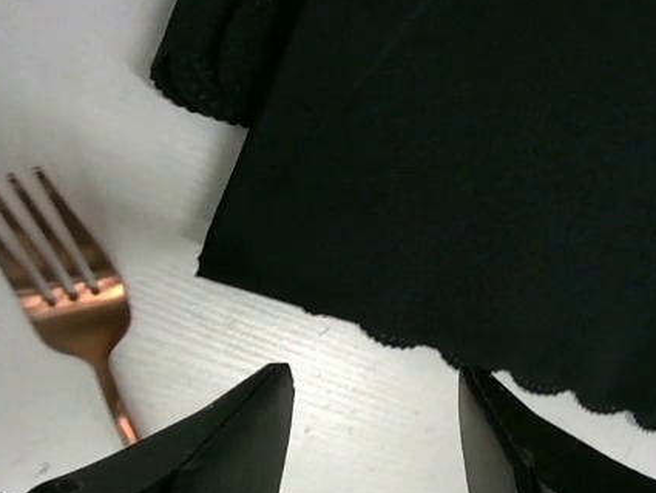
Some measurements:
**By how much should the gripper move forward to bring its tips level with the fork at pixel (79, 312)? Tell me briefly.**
2.7 cm.

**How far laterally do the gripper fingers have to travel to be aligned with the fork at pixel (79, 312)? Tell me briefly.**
Just about 8.8 cm left.

